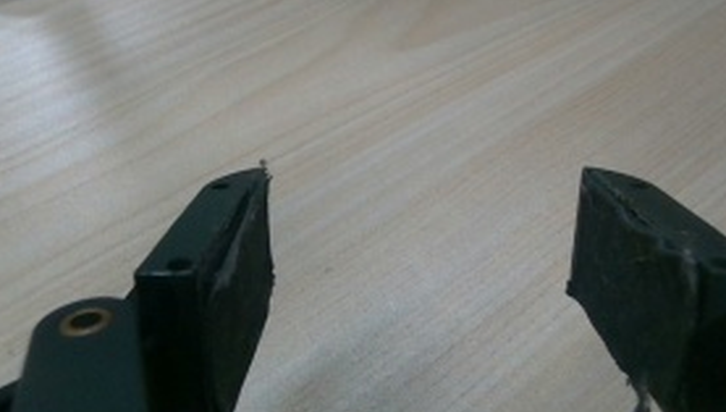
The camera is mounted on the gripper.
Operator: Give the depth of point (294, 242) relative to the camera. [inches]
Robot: 6 in.
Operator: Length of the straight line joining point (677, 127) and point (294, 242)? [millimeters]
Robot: 123 mm.
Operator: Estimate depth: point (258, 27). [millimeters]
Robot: 205 mm.
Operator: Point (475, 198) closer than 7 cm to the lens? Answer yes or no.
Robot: No.
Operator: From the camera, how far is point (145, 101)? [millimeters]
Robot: 183 mm.
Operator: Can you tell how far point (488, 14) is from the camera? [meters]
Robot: 0.21 m.
